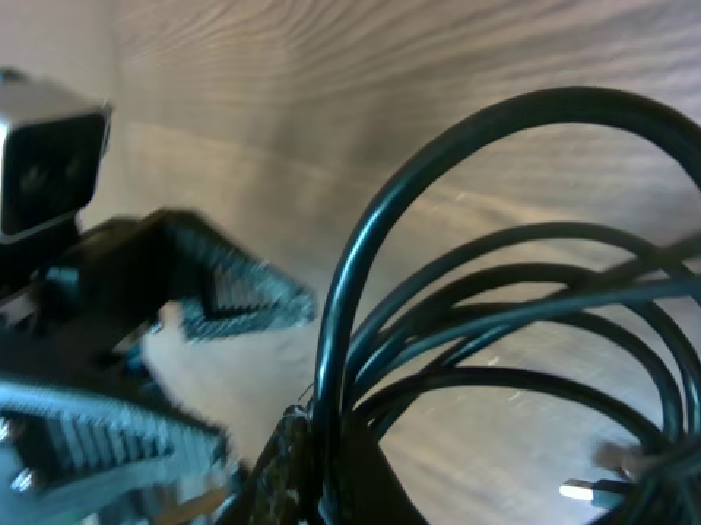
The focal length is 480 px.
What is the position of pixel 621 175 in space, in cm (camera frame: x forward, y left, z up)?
(18.8, -10.6, 3.4)

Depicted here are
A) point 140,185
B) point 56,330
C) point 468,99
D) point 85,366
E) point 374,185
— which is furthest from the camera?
point 140,185

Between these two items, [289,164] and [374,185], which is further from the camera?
[289,164]

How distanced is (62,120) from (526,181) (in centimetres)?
18.7

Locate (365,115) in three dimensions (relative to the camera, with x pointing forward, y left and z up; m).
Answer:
(0.296, -0.009, 0.092)

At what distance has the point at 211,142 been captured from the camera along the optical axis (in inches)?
18.83

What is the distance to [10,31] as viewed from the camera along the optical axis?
0.641 meters

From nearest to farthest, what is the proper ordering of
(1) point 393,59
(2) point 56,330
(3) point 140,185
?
(2) point 56,330 → (1) point 393,59 → (3) point 140,185

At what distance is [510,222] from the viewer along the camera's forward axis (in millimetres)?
230

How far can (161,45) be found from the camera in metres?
0.551

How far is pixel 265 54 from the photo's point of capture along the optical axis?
0.376 metres

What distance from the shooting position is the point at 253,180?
420 mm

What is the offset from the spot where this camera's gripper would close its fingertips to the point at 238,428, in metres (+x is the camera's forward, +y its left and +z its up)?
(0.436, 0.123, -0.152)

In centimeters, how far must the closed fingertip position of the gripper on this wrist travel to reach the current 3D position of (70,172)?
13.2

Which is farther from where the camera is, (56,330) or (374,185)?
(374,185)

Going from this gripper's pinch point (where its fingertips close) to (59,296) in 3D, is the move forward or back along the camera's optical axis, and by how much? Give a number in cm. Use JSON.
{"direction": "forward", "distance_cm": 7.6}

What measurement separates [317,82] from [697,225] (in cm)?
24.3

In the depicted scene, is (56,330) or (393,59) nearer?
(56,330)

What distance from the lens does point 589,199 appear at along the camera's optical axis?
0.200 metres

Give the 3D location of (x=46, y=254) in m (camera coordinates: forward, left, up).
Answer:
(0.176, 0.116, 0.003)

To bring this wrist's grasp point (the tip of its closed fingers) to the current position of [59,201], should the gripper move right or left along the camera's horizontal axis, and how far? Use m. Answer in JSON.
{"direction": "left", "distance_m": 0.099}

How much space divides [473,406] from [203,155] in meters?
0.379

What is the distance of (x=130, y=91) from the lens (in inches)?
26.34

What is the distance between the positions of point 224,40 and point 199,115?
0.302 feet

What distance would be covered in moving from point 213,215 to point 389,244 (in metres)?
0.266

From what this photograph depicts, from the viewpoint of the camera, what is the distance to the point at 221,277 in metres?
0.211
